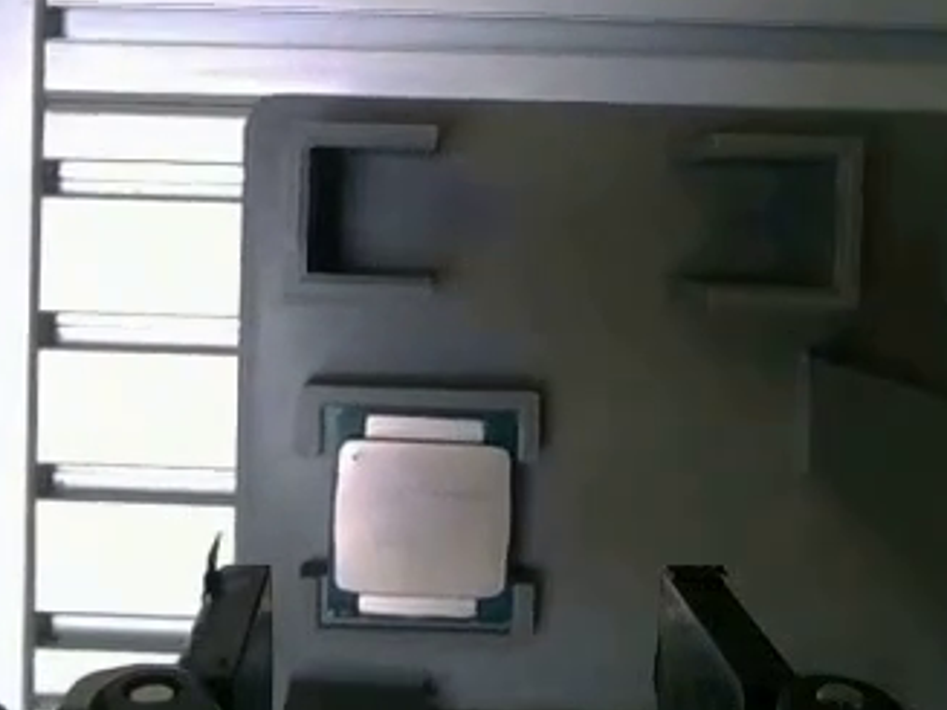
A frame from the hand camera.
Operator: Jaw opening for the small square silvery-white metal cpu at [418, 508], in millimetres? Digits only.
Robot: 42
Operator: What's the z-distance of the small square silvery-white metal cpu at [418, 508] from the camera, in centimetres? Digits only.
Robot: 27.5
